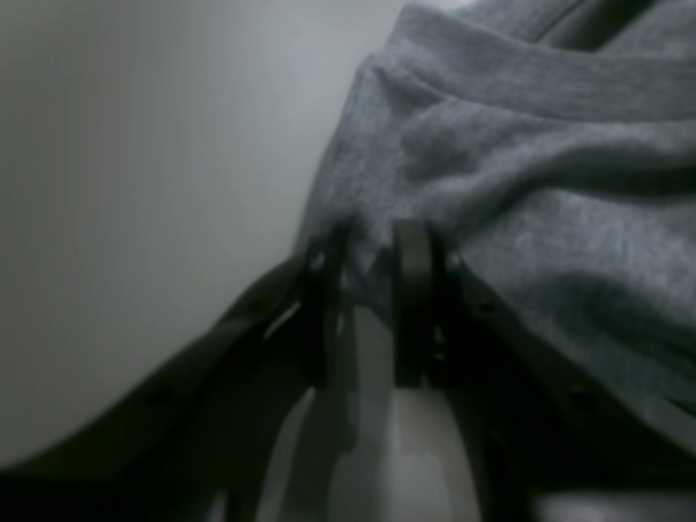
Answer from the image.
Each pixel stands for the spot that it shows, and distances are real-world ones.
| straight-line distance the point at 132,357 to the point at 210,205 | 5.6 cm. |
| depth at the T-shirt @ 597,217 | 10.6 cm. |
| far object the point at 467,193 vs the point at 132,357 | The point at 132,357. |
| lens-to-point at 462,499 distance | 12.2 cm. |
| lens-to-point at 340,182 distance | 11.6 cm. |
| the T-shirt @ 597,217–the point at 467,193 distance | 3.7 cm. |
